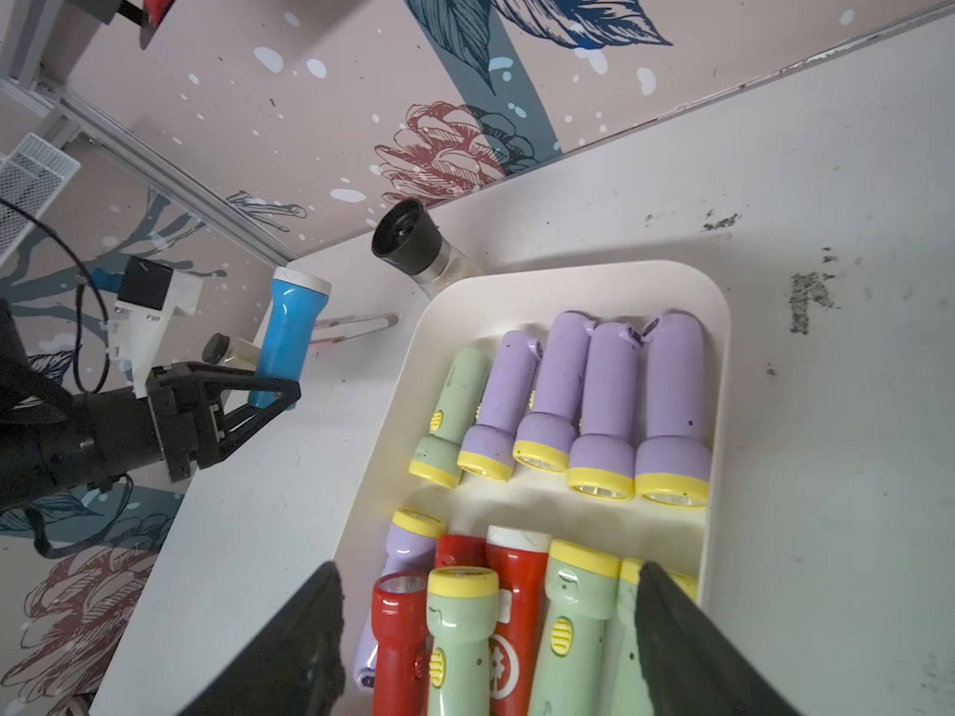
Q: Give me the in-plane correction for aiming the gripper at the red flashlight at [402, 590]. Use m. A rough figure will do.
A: left by 0.06 / down by 0.18
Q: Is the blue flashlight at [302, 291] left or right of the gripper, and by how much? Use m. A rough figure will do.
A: left by 0.16
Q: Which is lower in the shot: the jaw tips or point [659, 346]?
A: the jaw tips
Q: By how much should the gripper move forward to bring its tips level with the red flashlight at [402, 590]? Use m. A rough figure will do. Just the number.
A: 0.13
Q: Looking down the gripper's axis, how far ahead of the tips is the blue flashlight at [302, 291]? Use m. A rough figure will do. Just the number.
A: 0.27
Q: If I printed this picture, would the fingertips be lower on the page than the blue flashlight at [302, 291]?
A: yes
